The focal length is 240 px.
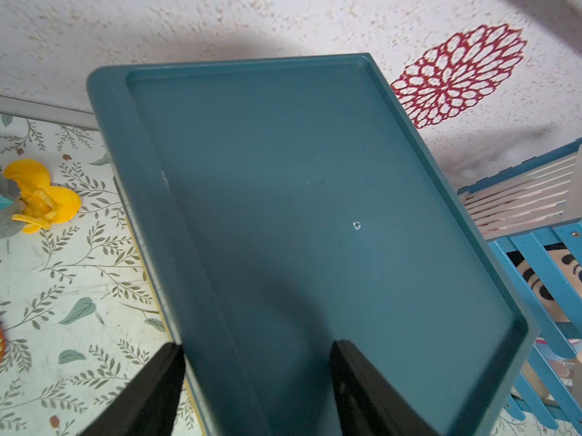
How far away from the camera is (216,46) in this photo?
27.4cm

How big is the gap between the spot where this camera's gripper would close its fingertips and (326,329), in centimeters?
2.9

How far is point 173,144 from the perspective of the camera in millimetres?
103

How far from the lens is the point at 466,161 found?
59.1cm

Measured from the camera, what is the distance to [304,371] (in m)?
0.097

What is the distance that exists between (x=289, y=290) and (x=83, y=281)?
0.829 ft

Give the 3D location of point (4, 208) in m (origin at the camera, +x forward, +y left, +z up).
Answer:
(0.169, 0.229, 0.007)

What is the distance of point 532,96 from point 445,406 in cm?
50.4

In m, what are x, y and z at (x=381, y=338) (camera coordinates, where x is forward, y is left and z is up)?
(0.120, -0.041, -0.053)

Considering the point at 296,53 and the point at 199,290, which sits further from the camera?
the point at 296,53

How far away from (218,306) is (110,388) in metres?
0.234

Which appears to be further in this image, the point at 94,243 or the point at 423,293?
the point at 94,243

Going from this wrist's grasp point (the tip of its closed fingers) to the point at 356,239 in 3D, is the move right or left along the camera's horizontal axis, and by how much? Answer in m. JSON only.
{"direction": "right", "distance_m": 0.044}

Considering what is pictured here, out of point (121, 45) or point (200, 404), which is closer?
point (200, 404)

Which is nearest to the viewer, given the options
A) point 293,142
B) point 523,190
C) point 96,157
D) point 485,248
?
point 293,142

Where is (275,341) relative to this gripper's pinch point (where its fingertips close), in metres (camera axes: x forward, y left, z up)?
(0.001, -0.005, 0.005)

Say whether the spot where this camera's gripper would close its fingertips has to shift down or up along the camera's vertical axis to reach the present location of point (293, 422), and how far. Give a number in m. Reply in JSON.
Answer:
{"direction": "down", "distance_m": 0.019}

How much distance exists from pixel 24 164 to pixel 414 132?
377mm

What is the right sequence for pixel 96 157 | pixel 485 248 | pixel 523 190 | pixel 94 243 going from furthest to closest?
1. pixel 523 190
2. pixel 96 157
3. pixel 94 243
4. pixel 485 248

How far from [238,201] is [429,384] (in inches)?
4.73

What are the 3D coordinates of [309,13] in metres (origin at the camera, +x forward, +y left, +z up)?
(0.265, -0.019, 0.206)

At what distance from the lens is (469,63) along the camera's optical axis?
352 mm

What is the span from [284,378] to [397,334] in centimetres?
6.2

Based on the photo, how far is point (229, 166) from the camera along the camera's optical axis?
0.112 metres

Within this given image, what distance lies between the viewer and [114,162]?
0.085 metres

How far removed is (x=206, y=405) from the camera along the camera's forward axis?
0.243ft

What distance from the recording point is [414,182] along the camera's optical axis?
0.174 m
